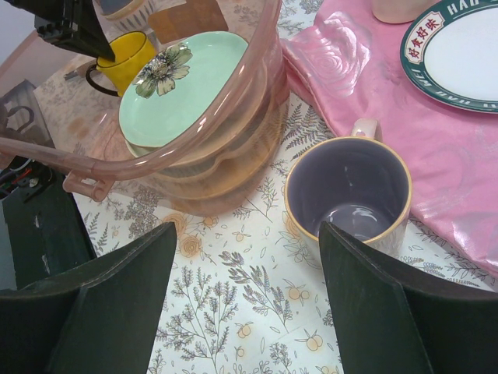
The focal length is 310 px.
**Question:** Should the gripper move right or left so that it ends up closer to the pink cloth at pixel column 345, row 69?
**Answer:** right

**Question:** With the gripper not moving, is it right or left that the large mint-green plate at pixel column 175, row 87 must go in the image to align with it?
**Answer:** right

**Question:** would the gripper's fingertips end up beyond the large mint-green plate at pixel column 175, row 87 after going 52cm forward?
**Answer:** yep

